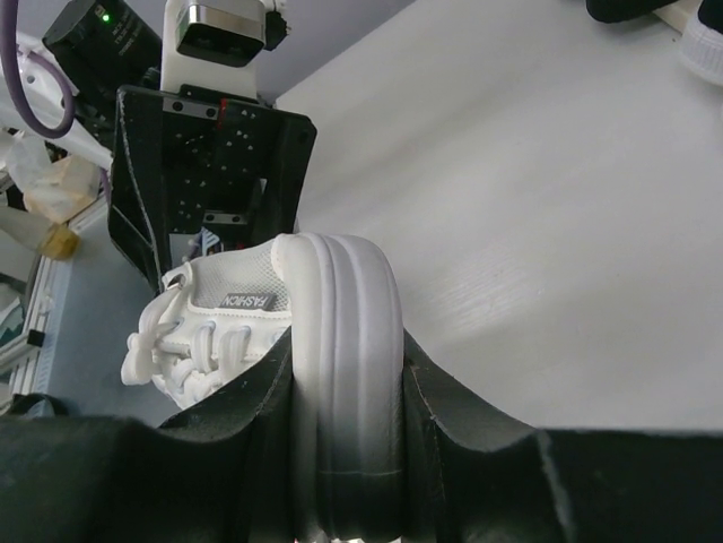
**Is the gripper going to be short of the sneaker at x=702, y=44 even after moving 20 cm in the direction it points? (Y/N)**
Y.

**I need to line up with the sneaker at x=702, y=44. How far sideways? Answer in cm. Number only. Use signs: + is right.**
26

